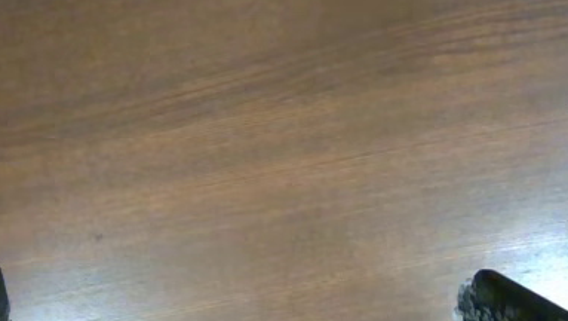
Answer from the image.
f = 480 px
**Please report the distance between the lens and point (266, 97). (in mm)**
419 mm

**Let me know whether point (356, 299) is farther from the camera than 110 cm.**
no

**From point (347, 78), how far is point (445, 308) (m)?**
0.221 m

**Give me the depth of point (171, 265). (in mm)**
441 mm

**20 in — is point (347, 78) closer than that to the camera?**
yes

